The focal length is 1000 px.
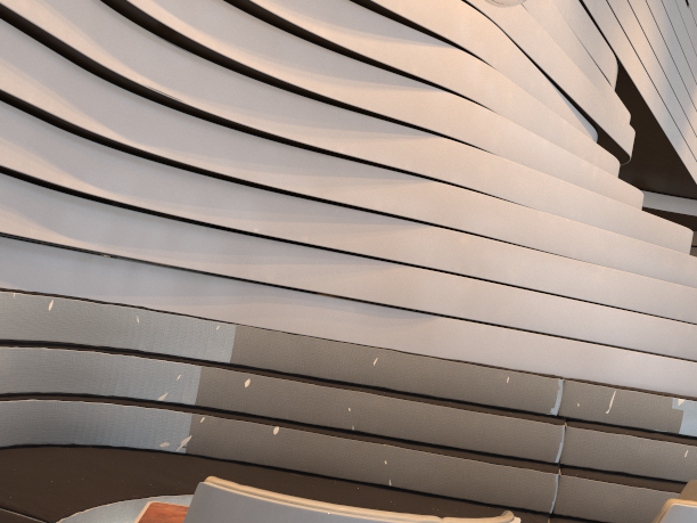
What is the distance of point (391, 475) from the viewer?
389cm

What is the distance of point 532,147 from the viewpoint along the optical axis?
4.68m

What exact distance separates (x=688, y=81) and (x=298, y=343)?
6.18 meters

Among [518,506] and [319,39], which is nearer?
[319,39]

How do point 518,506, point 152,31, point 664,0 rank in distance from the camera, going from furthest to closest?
point 664,0 > point 518,506 > point 152,31

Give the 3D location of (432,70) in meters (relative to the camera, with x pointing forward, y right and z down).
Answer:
(4.05, 0.33, -0.76)

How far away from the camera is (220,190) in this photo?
3.76 metres

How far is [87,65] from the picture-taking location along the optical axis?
9.92 feet

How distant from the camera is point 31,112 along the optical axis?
2926mm

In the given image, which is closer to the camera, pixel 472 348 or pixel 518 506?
pixel 518 506

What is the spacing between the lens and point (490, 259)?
4.32 m

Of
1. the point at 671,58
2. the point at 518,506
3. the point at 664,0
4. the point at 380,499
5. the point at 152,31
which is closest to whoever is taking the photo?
the point at 152,31

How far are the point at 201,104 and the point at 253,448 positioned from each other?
1.33m

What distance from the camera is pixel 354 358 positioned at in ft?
13.4

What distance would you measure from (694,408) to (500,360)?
0.94 metres

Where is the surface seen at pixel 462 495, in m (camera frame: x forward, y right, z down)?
(3.93, 0.44, 0.91)

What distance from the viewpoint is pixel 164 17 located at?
308 centimetres

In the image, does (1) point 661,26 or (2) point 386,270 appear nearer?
(2) point 386,270

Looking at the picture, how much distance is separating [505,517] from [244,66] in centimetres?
229

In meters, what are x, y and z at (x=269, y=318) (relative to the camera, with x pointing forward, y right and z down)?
(3.98, -0.32, 0.23)

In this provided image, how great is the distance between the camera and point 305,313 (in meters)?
4.02

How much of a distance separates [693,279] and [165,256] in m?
2.94

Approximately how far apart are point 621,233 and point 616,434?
4.19 feet
